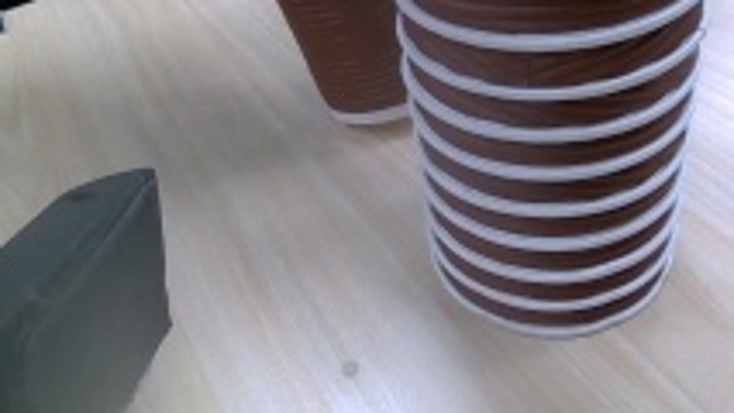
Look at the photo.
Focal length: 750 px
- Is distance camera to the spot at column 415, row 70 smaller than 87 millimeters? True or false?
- False
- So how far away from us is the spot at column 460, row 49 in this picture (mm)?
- I'd estimate 188 millimeters.
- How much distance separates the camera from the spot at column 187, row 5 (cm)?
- It's roughly 48.3 centimeters from the lens.
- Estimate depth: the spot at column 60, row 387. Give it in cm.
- Around 7.4 centimeters.
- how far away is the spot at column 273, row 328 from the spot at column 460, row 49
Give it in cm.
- Just about 13.0 centimeters.
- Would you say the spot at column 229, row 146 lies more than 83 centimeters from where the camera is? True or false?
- False
